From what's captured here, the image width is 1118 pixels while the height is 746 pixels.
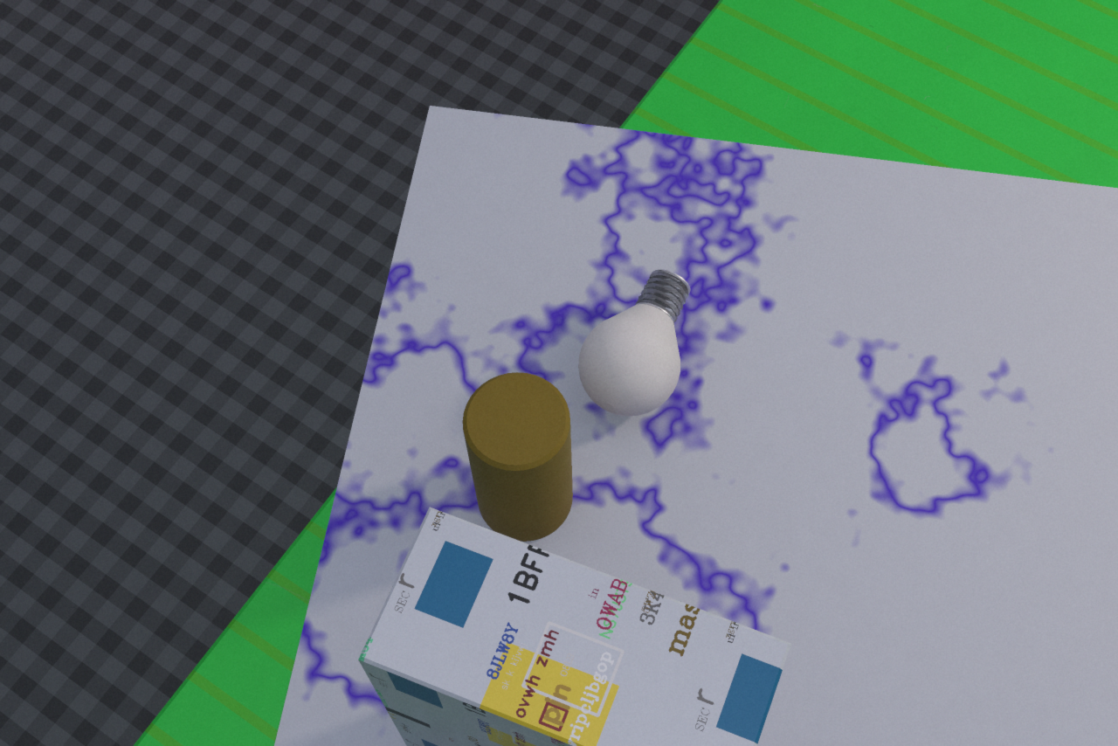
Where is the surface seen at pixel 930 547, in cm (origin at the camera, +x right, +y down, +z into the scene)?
(13.4, 6.3, 52.1)

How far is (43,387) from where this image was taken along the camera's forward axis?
150.9 cm

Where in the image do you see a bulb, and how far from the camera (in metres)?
(637, 350), 0.517 metres

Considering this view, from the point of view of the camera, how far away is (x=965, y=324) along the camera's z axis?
561 millimetres

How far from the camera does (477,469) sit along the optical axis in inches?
18.83

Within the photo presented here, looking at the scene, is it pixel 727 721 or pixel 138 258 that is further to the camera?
pixel 138 258

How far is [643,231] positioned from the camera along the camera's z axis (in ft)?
1.909

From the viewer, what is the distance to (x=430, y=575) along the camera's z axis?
34.7 cm

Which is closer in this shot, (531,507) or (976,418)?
(531,507)

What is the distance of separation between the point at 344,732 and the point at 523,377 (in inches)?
5.46

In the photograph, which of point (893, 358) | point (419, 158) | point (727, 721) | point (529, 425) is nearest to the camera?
point (727, 721)

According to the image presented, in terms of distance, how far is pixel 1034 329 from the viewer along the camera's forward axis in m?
0.559

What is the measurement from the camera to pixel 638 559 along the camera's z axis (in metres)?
0.522

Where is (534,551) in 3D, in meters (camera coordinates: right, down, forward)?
(-0.006, 0.043, 0.349)

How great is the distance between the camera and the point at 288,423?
4.873 feet

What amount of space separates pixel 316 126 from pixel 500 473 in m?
1.249

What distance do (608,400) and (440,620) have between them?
19.3 cm

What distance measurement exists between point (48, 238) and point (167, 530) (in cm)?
38.1
